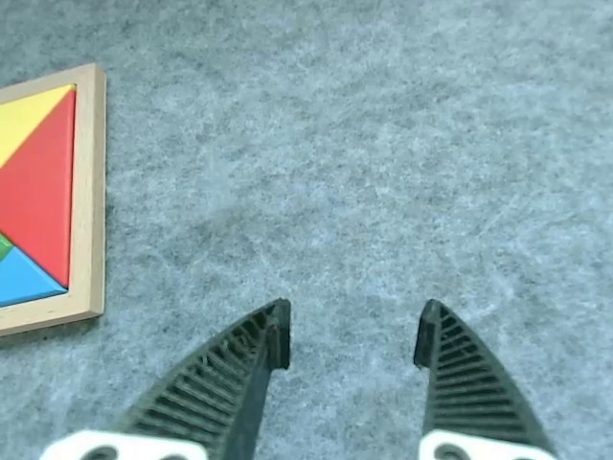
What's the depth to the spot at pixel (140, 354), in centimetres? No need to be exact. 16
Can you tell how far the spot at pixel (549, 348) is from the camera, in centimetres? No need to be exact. 14
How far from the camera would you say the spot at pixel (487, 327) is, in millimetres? 142
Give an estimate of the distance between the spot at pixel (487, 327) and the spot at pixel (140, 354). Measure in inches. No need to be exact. 5
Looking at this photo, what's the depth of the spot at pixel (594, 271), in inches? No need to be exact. 6
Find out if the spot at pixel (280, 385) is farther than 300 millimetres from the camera no
